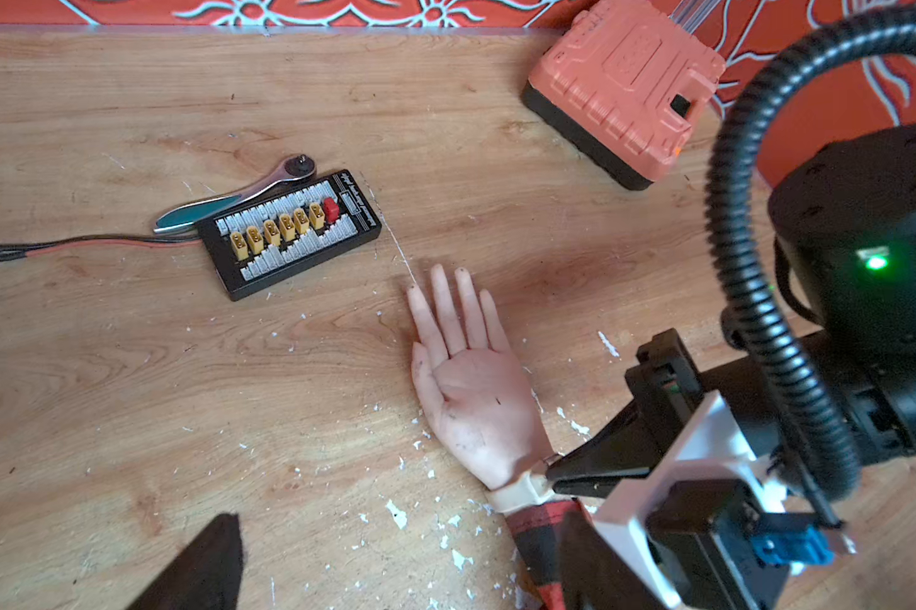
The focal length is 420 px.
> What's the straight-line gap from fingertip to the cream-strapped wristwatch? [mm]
246mm
